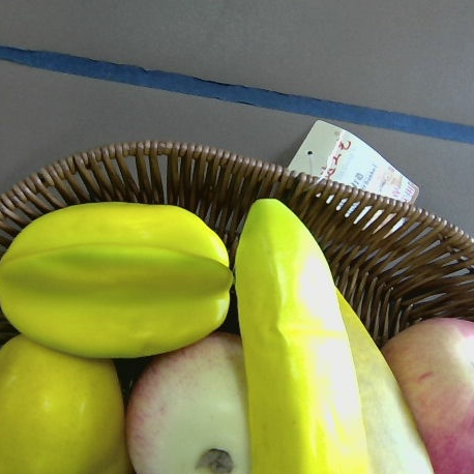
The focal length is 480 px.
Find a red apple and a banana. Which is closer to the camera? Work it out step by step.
Red apple: at (458, 369), depth ~ 19.9 cm
Banana: at (309, 450), depth ~ 15.5 cm
Depths: 15.5 < 19.9
Closer to the camera: banana
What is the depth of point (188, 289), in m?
0.199
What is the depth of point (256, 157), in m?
0.266
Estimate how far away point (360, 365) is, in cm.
18.9
